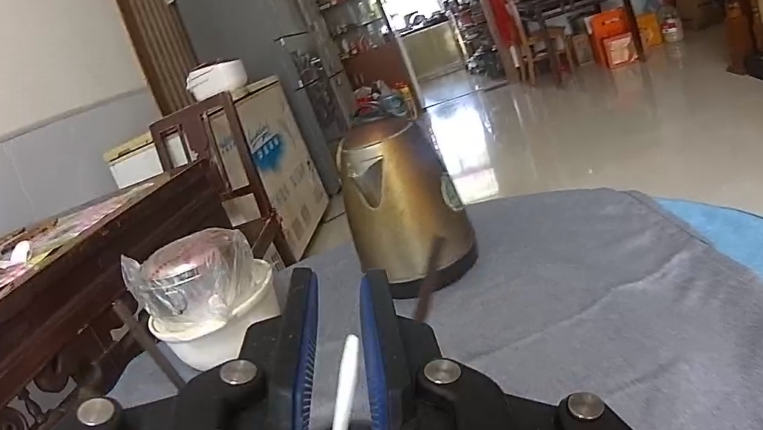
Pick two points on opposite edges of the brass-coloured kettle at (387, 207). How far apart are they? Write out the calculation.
Real span ~ 13.7 cm
Endpoints: (348, 223), (452, 183)
Apparent span = sqrt((452 - 348)**2 + (223 - 183)**2) = 111 px
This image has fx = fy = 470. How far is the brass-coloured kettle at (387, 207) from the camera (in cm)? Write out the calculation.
Distance = focal length * real span / apparent span = 470 * 13.7 / 111 = 58.0 cm
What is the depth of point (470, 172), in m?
2.593
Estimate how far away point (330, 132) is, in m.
3.250
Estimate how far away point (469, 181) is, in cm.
249.8
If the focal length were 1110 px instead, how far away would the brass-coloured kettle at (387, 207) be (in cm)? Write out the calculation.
Distance = focal length * real span / apparent span = 1110 * 13.7 / 111 = 137.0 cm
